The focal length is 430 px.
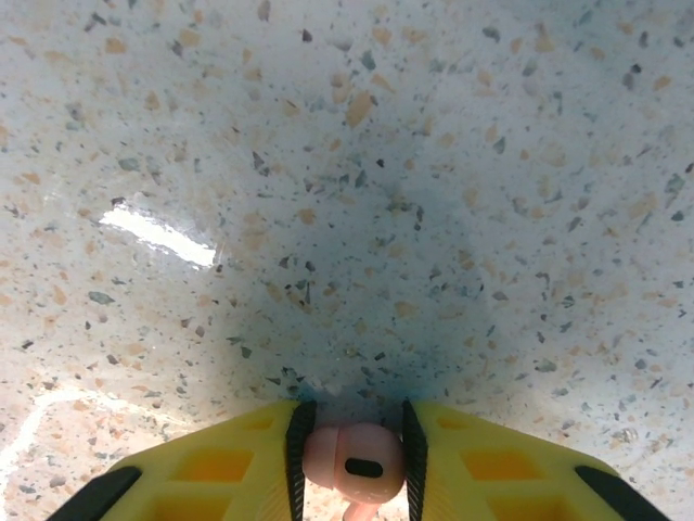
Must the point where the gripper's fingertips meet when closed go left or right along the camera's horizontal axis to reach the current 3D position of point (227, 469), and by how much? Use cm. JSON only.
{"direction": "left", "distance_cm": 2.2}

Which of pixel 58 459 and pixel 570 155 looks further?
pixel 58 459

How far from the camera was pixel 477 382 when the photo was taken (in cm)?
8.9

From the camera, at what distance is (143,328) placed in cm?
8.2

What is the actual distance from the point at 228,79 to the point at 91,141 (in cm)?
2.5

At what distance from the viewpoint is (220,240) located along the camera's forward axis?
0.248ft

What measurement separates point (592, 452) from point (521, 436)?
4.2cm

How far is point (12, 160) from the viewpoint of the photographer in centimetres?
6.9

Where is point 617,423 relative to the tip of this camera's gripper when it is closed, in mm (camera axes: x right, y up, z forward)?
(59, -1, 2)

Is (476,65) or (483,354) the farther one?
(483,354)

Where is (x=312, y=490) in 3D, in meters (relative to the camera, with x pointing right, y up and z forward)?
(-0.009, -0.054, 0.101)

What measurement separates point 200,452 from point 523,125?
0.249 feet

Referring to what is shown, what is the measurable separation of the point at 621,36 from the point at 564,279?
4.1 centimetres

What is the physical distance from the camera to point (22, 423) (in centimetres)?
9.0

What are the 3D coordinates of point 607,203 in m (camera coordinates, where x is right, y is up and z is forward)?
(0.046, 0.011, 0.075)

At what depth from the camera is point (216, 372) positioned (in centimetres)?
8.6

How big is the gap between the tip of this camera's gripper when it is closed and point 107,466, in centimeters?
5.7

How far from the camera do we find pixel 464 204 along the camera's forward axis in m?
0.075

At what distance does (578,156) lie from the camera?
7.2 cm

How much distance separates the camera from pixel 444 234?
0.077m

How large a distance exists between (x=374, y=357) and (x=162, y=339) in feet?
0.139

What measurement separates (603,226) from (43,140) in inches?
3.83

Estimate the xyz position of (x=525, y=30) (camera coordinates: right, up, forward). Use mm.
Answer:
(27, 36, 64)
